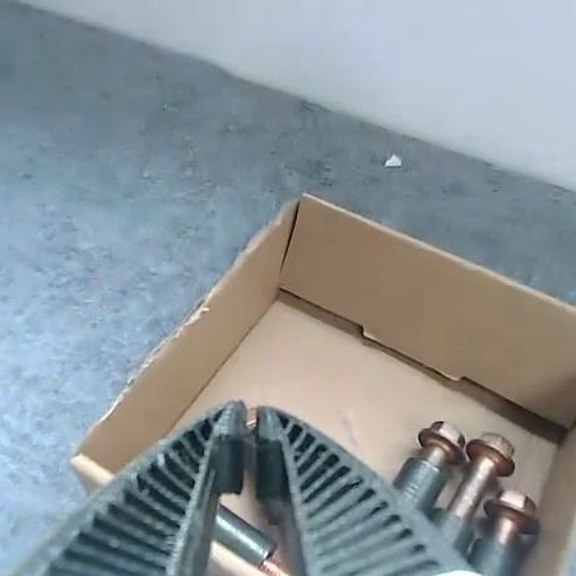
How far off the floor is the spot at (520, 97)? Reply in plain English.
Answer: It's 4.3 cm up.
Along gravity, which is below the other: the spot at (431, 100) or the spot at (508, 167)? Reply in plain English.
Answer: It's the spot at (508, 167).
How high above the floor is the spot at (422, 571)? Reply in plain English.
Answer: It's 14.8 cm up.
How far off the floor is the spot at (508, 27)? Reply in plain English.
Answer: Its height is 7.9 cm.
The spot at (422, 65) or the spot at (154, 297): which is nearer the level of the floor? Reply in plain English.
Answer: The spot at (154, 297) is lower.
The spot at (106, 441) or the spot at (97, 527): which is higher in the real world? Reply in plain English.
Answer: It's the spot at (97, 527).
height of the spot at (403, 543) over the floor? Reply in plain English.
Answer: Its height is 14.5 cm.
